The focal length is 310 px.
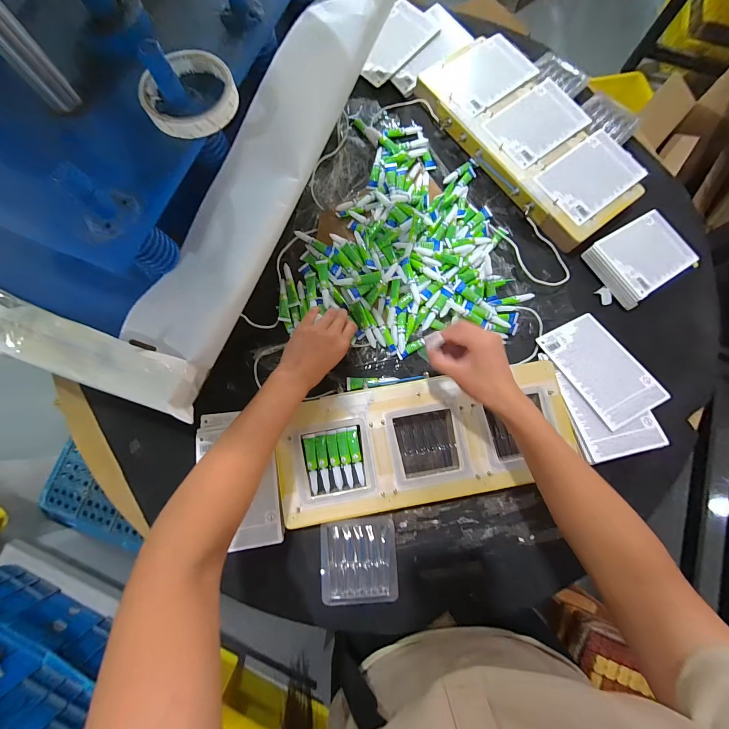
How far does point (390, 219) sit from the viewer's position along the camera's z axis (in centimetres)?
51.8

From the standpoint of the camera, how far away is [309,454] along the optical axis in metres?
0.440

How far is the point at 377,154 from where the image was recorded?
566 mm

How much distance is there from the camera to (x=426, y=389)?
45.8 cm

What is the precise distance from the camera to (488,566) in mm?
446

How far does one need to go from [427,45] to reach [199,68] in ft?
1.670

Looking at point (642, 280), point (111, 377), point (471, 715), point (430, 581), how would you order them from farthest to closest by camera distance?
point (642, 280) > point (430, 581) > point (111, 377) > point (471, 715)

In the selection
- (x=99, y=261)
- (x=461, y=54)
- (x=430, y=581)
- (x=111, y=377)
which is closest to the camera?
(x=99, y=261)

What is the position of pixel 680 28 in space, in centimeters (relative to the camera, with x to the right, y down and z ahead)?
(154.7, -164.2, 150.8)

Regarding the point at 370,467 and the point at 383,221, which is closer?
the point at 370,467

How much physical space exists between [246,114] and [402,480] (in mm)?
495

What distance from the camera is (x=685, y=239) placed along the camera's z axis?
0.544 m

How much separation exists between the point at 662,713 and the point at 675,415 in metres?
0.472

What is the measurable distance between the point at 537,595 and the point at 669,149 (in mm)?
1549

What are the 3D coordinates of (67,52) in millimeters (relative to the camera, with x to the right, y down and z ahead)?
(-308, -324, 320)

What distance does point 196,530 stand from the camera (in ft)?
0.848

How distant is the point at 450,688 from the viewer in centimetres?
24.0

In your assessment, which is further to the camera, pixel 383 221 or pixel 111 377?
pixel 383 221

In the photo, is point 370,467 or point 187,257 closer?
point 187,257

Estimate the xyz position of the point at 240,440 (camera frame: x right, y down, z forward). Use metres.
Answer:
(-0.129, 0.079, 0.320)

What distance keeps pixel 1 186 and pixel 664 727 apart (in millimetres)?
683

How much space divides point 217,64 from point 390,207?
0.930 feet

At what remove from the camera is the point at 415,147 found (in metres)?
0.564
